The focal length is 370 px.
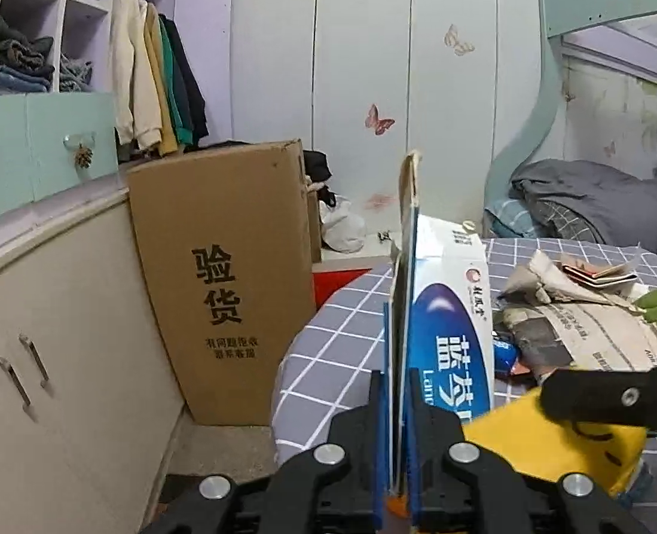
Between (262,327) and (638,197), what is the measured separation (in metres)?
1.32

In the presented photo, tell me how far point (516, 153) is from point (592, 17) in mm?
745

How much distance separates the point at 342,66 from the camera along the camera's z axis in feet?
4.48

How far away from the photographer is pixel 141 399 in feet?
2.80

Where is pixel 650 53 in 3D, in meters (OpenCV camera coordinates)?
(1.617, -1.205, 1.127)

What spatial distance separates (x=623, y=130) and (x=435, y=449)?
2.11m

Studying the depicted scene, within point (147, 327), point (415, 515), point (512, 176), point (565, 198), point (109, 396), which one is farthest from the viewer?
point (512, 176)

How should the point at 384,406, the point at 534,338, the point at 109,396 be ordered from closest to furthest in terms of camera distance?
the point at 384,406
the point at 534,338
the point at 109,396

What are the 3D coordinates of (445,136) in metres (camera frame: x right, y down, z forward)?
(0.488, -0.572, 1.466)

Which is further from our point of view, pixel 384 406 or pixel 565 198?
pixel 565 198

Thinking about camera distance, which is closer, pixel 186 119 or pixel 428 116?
pixel 186 119

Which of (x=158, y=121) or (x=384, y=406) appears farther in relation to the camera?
(x=158, y=121)

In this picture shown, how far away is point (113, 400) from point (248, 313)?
1.416 feet

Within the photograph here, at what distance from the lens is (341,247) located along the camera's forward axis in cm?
140.1

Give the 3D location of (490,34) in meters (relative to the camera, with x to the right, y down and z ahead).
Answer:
(0.664, -1.053, 1.283)

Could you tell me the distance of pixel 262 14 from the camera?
1269mm

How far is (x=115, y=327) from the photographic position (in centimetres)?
79.2

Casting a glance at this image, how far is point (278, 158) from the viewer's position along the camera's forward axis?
81.5cm

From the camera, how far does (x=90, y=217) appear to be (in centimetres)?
70.9

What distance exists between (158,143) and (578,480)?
119.2 centimetres

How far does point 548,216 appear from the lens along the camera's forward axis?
113.3 cm

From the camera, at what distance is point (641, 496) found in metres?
0.10

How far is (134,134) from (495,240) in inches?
39.45
